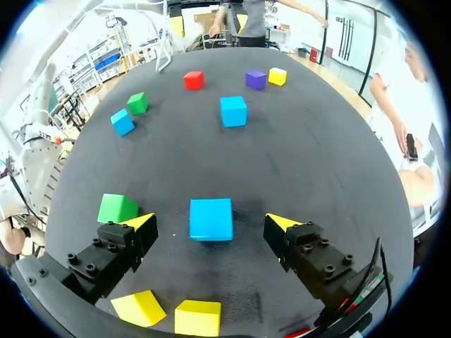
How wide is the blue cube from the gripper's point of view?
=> Approx. 1.2 inches
